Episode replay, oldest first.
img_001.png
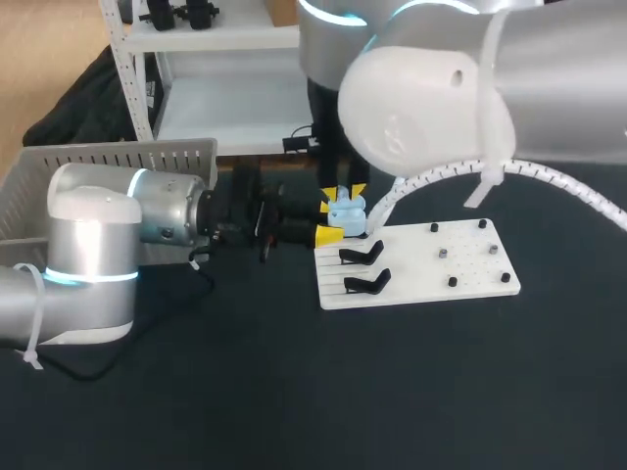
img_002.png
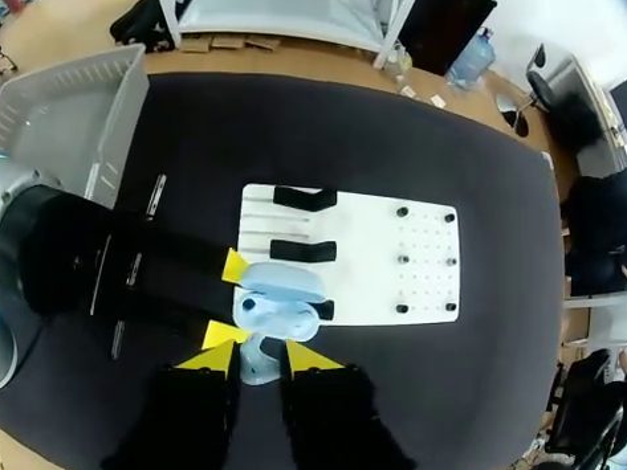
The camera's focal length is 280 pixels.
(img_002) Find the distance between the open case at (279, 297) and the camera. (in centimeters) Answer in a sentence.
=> The camera is 15.5 centimetres from the open case at (279, 297).
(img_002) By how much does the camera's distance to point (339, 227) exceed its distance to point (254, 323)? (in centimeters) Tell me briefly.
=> Just about 18.2 centimetres.
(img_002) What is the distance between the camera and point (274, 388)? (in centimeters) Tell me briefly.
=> About 28.6 centimetres from the camera.
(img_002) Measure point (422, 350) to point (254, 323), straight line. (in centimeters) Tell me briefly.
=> Approximately 27.3 centimetres.
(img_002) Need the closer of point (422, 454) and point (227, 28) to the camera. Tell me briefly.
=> Point (422, 454), by the look of it.
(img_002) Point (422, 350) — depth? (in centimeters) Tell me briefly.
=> Estimated at 33.0 centimetres.
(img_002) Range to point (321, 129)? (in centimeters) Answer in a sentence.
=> Its depth is about 36.2 centimetres.
